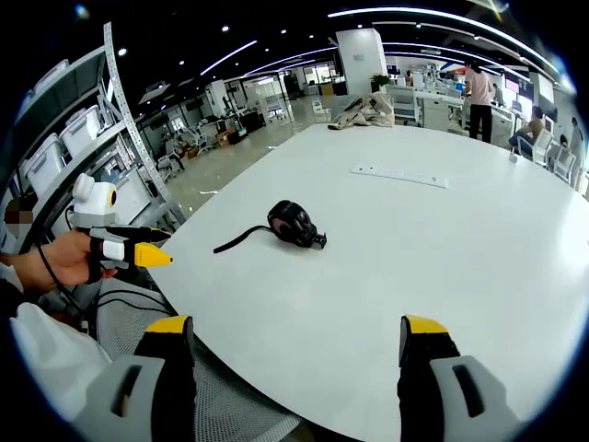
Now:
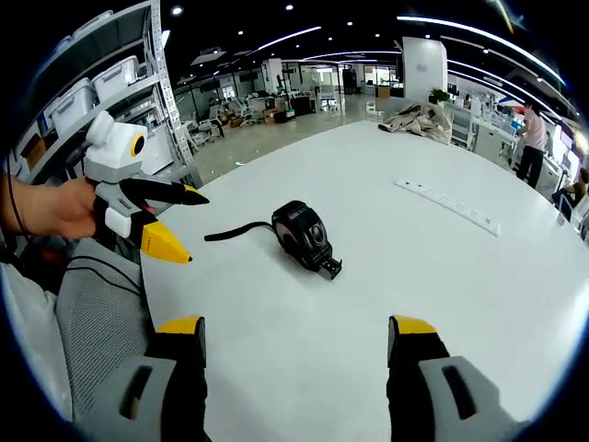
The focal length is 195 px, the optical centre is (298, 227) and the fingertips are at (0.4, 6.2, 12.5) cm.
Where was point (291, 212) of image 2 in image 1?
[281, 208]
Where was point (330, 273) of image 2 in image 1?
[320, 244]
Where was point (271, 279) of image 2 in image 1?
[277, 264]
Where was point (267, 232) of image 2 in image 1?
[264, 232]
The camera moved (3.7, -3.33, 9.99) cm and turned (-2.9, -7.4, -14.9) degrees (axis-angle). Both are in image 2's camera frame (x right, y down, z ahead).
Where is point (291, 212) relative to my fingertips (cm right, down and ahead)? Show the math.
In image 1: (281, 208)
Lens distortion: small
With the camera's turn undone = (281, 208) rotated by (2.9, 7.4, 14.9) degrees = (313, 198)
Shift in x = 313 - 291 = 22 px
Pixels from centre = 313 - 298 = 15 px
Depth = (focal length * move right - pixels from centre * move ahead) / shift = (195 * 3.7 - 15 * 9.99) / 22 = (721.5 - 149.85) / 22 = 571.65 / 22 = 26.0 cm
Right of the camera = (x - centre x) * depth / focal length = (291 - 298) * 26.0 / 195 = -0.9 cm
Down from the camera = (y - centre y) * depth / focal length = (212 - 227) * 26.0 / 195 = -2.0 cm
Offset = (right, down, depth) - fingertips = (-0.9, -2.0, 26.0) - (0.4, 6.2, 12.5) = (-1.3, -8.2, 13.5) cm
Between the fingers? no
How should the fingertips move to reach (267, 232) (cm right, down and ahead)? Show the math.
In image 1: (264, 232)
Lens distortion: small
With the camera's turn undone = (264, 232) rotated by (2.9, 7.4, 14.9) degrees = (290, 217)
Shift in x = 290 - 267 = 23 px
Pixels from centre = 290 - 298 = -8 px
Depth = (focal length * move right - pixels from centre * move ahead) / shift = (195 * 3.7 - (-8) * 9.99) / 23 = (721.5 - (-79.92)) / 23 = 801.42 / 23 = 34.8 cm
Right of the camera = (x - centre x) * depth / focal length = (267 - 298) * 34.8 / 195 = -5.5 cm
Down from the camera = (y - centre y) * depth / focal length = (232 - 227) * 34.8 / 195 = 0.9 cm
Offset = (right, down, depth) - fingertips = (-5.5, 0.9, 34.8) - (0.4, 6.2, 12.5) = (-5.9, -5.3, 22.3) cm
Between the fingers? no
